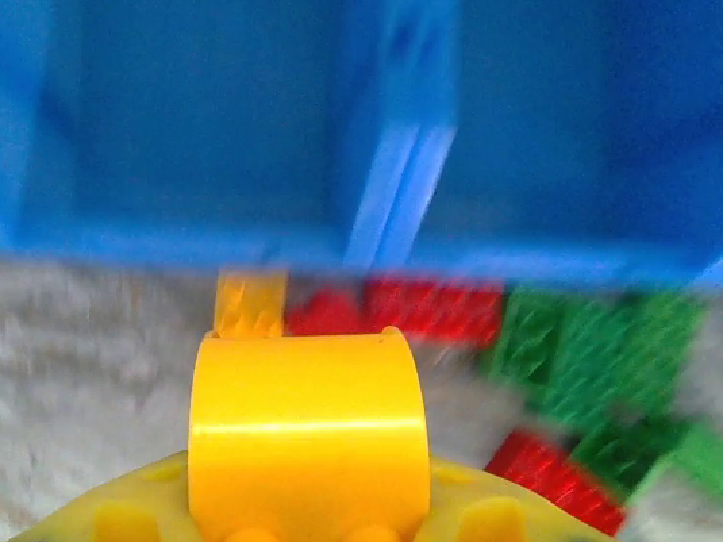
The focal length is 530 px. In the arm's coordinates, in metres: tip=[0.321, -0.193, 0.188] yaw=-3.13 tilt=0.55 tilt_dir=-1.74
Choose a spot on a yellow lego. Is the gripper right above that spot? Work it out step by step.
Yellow lego: pixel (304, 426)
Spot straight below the gripper: (267, 393)
Gap right in the image ~ -0.003 m
Gap up in the image ~ 0.015 m, ignoring height (the point only appears below the landing spot because of the viewpoint)
Image right, in the arm's axes = (cos(yaw), sin(yaw)) = (cos(-3.13), sin(-3.13)) = (-1.000, -0.012)
Image up, in the arm's axes = (-sin(yaw), cos(yaw)) = (0.012, -1.000)
Move = gap right * image right + gap up * image up = -0.003 * (-1.000, -0.012) + 0.015 * (0.012, -1.000) = (0.003, -0.015) m
Target = tip + move = (0.321, -0.193) + (0.003, -0.015) = (0.324, -0.208) m
Distance to move = sqrt(0.003**2 + (-0.015)**2) = 0.015 m
Lined up (within 0.02 m)? 0.015 < 0.02, so yes
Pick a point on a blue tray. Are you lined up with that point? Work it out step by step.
Blue tray: pixel (184, 127)
Spot straight below the gripper: (267, 393)
Gap right in the image ~ -0.042 m
Gap up in the image ~ 0.133 m
Image right, in the arm's axes = (cos(yaw), sin(yaw)) = (cos(-3.13), sin(-3.13)) = (-1.000, -0.012)
Image up, in the arm's axes = (-sin(yaw), cos(yaw)) = (0.012, -1.000)
Move = gap right * image right + gap up * image up = -0.042 * (-1.000, -0.012) + 0.133 * (0.012, -1.000) = (0.044, -0.132) m
Target = tip + move = (0.321, -0.193) + (0.044, -0.132) = (0.365, -0.325) m
Distance to move = sqrt(0.044**2 + (-0.132)**2) = 0.139 m
Lined up (within 0.02 m)? 0.139 >= 0.02, so no
